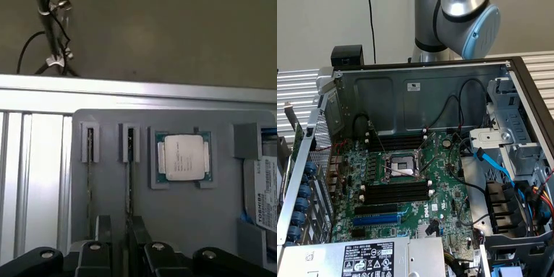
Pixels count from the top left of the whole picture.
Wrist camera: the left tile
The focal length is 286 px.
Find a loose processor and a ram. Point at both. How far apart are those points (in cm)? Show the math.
Loose processor: at (183, 158), depth ~ 26.3 cm
Ram: at (129, 183), depth ~ 26.4 cm
Gap across the image ~ 5.5 cm
Depth gap = 26.4 - 26.3 = 0.1 cm
Distance = sqrt(gap across the image**2 + depth gap**2) = sqrt(5.5**2 + 0.1**2) = 5.5 cm
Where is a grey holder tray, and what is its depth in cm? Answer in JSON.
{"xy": [214, 209], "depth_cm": 27.5}
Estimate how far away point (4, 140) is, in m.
0.27
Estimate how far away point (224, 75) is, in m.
1.21
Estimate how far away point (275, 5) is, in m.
1.28
